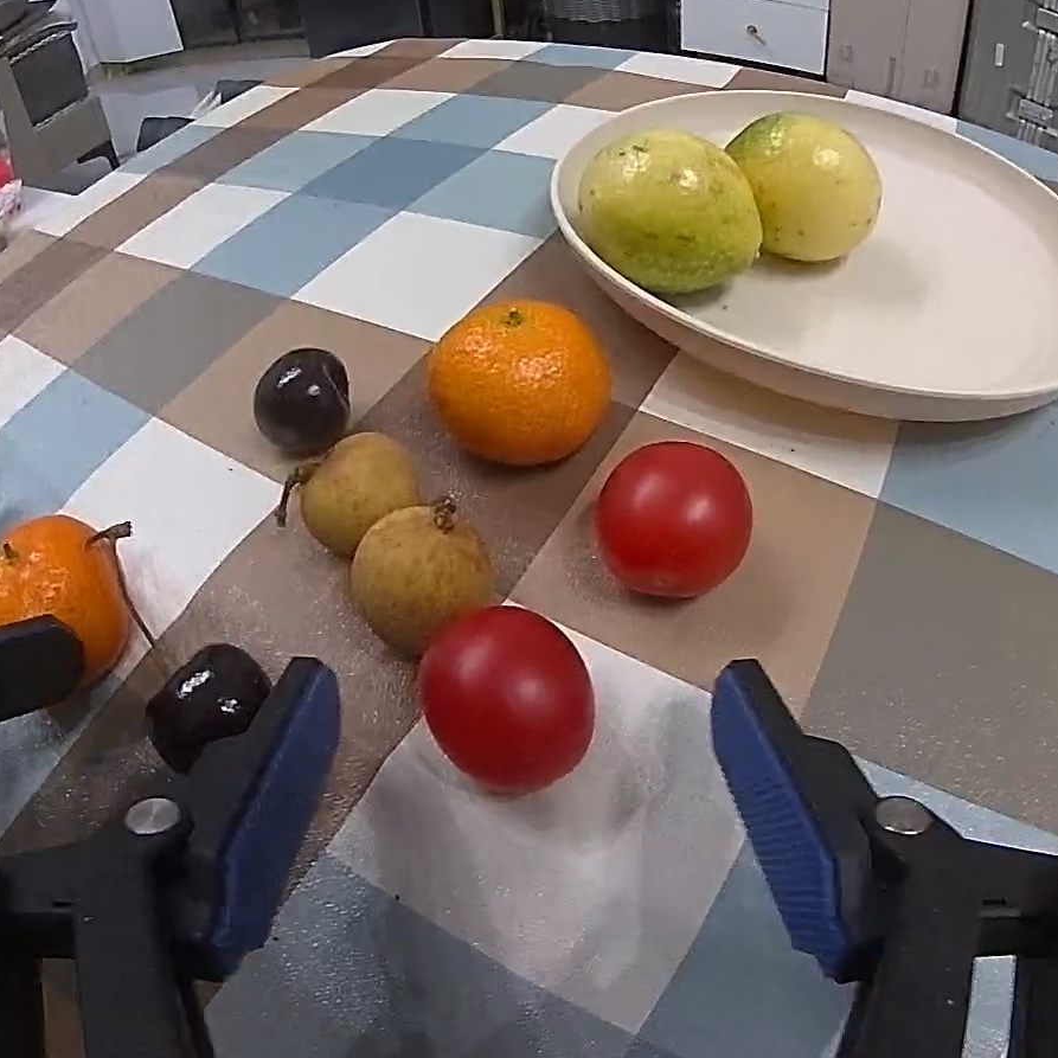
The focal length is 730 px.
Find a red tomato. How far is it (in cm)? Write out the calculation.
Pixel: (504, 687)
Endpoints: (472, 613), (544, 786)
Span in the image = √((544 − 472)² + (786 − 613)²) = 187 px
True span ≈ 3.1 cm
Distance = focal length × true span / span in the image = 730 × 3.1 / 187 = 12.1 cm
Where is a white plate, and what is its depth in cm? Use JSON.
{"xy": [978, 302], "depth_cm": 20.1}
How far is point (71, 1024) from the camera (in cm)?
9.4
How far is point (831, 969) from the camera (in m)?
0.061
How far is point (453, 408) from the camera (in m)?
0.161
